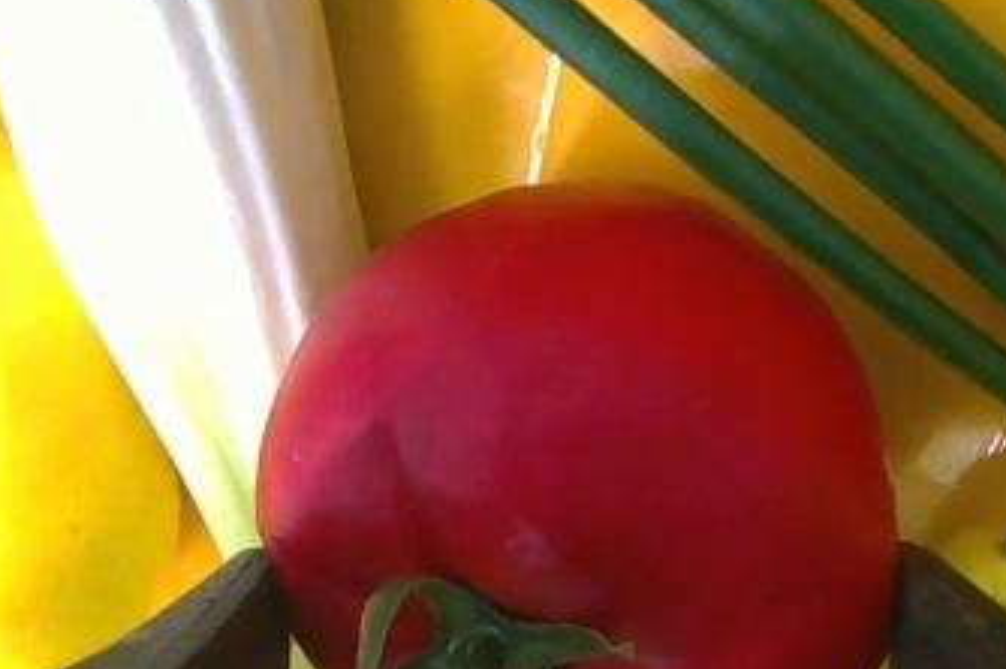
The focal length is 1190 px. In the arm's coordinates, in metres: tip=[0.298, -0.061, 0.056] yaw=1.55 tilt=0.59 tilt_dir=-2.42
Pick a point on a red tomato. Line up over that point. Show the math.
Red tomato: at (579, 504)
Where the gripper would land: (598, 575)
Gap right in the picture ~ 0.011 m
Gap up in the picture ~ 0.026 m
Picture right, in the arm's axes = (cos(yaw), sin(yaw)) = (cos(1.55), sin(1.55)) = (0.021, 1.000)
Picture up, in the arm's axes = (-sin(yaw), cos(yaw)) = (-1.000, 0.021)
Move = gap right * picture right + gap up * picture up = 0.011 * (0.021, 1.000) + 0.026 * (-1.000, 0.021) = (-0.026, 0.012) m
Goal = tip + move = (0.298, -0.061) + (-0.026, 0.012) = (0.272, -0.049) m
Distance to move = sqrt((-0.026)**2 + 0.012**2) = 0.029 m
Lined up before moving (within 0.02 m)? 0.029 >= 0.02, so no
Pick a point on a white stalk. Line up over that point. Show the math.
White stalk: at (128, 52)
Where the gripper would land: (598, 575)
Gap right in the picture ~ -0.055 m
Gap up in the picture ~ 0.062 m
Picture right, in the arm's axes = (cos(yaw), sin(yaw)) = (cos(1.55), sin(1.55)) = (0.021, 1.000)
Picture up, in the arm's axes = (-sin(yaw), cos(yaw)) = (-1.000, 0.021)
Move = gap right * picture right + gap up * picture up = -0.055 * (0.021, 1.000) + 0.062 * (-1.000, 0.021) = (-0.063, -0.054) m
Goal = tip + move = (0.298, -0.061) + (-0.063, -0.054) = (0.235, -0.115) m
Distance to move = sqrt((-0.063)**2 + (-0.054)**2) = 0.083 m
Lined up before moving (within 0.02 m)? 0.083 >= 0.02, so no
